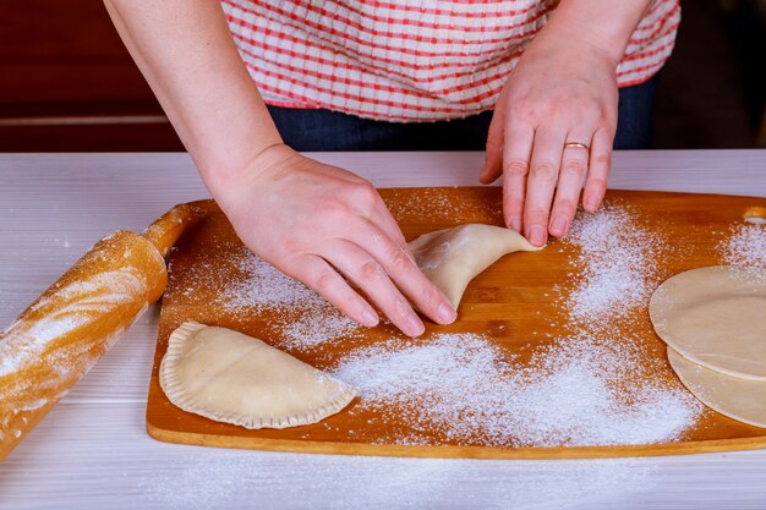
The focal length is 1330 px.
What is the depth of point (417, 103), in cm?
119.8
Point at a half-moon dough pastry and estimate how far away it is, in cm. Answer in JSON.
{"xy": [245, 380], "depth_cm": 92.3}
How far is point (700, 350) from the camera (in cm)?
96.1
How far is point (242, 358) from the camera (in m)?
0.941
